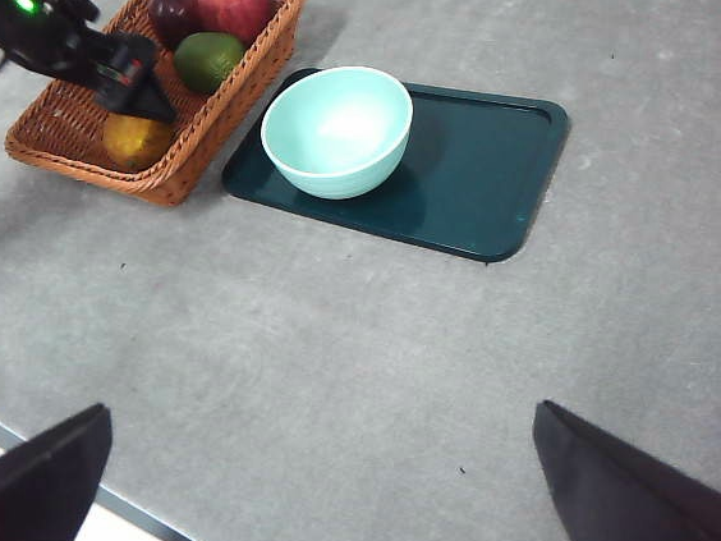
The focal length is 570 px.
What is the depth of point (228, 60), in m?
0.537
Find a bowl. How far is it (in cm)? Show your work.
Location: (335, 129)
Endpoints: (289, 180), (393, 76)
Span in pixels = √((393 − 289)² + (180 − 76)²) = 147 px
True span ≈ 11.9 cm
Depth = focal length × true span ÷ span in pixels = 570 × 11.9 ÷ 147 = 46.1 cm
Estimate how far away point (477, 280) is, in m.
0.418
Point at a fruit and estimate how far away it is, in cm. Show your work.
Location: (233, 3)
Endpoints: (198, 11), (271, 11)
Span in pixels = 271 − 198 = 73 px
True span ≈ 7.1 cm
Depth = focal length × true span ÷ span in pixels = 570 × 7.1 ÷ 73 = 55.4 cm
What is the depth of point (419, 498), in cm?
34.6
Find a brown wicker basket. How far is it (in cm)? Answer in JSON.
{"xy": [58, 133], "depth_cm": 56.2}
